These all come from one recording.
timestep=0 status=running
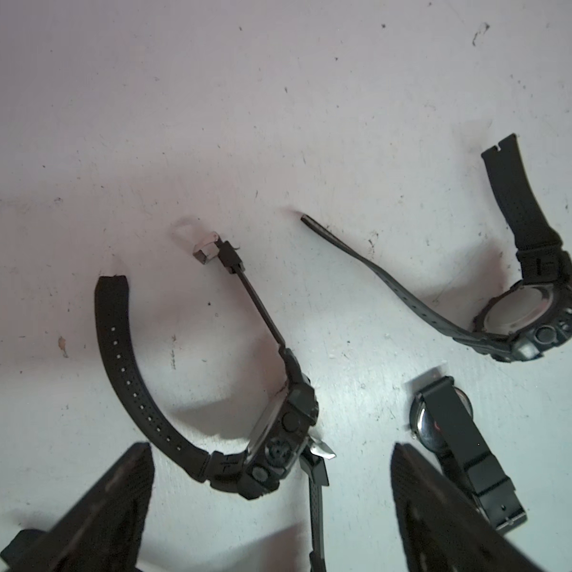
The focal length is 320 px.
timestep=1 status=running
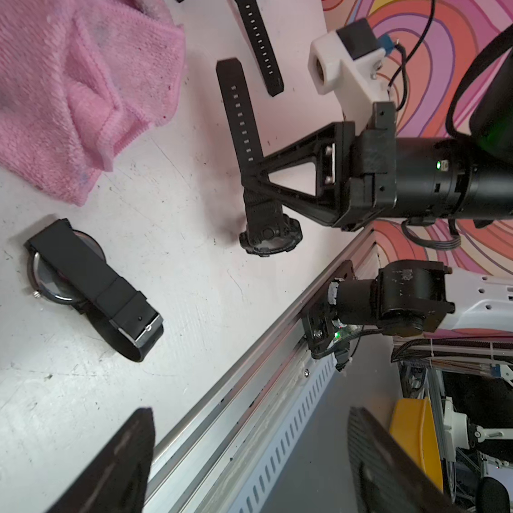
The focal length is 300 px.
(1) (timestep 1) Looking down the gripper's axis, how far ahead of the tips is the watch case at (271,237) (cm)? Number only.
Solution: 17.7
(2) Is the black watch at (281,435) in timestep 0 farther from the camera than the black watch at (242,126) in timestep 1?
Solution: no
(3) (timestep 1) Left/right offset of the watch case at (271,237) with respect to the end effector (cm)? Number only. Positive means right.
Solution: 2.0
